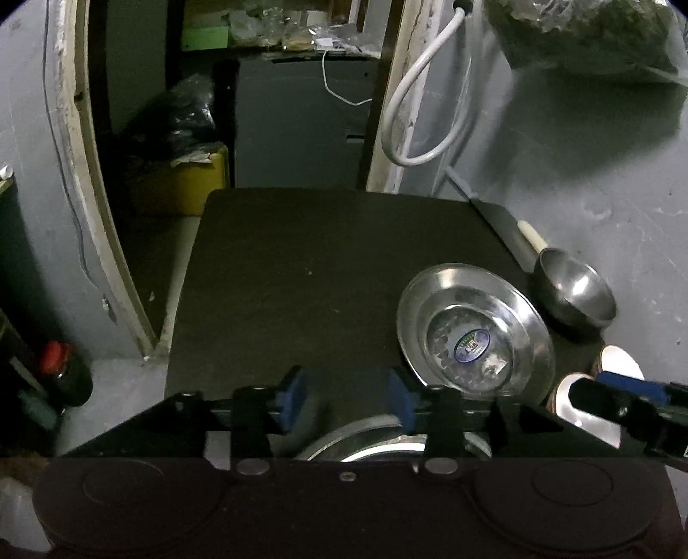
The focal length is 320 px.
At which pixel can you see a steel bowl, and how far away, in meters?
[574,293], 0.335 meters

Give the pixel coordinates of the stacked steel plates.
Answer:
(473, 340)

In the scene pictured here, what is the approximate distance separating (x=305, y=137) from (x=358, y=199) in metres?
0.677

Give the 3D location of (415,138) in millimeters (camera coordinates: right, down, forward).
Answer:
(153, -355, 657)

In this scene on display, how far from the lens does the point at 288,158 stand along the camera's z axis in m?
1.014

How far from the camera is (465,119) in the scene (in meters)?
0.544

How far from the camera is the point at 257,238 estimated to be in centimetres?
34.5

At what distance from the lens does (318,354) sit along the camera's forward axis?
10.01 inches

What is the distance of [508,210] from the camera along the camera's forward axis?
0.507 m

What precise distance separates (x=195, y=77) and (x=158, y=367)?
56.41 inches

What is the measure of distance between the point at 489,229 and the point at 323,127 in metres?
0.743

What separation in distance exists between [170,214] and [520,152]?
1.682m

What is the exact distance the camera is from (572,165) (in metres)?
0.352

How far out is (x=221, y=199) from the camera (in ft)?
1.288

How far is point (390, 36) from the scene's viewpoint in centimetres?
55.4

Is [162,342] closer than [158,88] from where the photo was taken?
Yes

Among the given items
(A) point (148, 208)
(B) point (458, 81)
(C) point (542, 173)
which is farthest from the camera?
(A) point (148, 208)

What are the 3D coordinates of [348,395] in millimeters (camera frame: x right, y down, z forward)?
(0, 76, 232)

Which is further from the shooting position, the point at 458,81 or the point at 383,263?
the point at 458,81
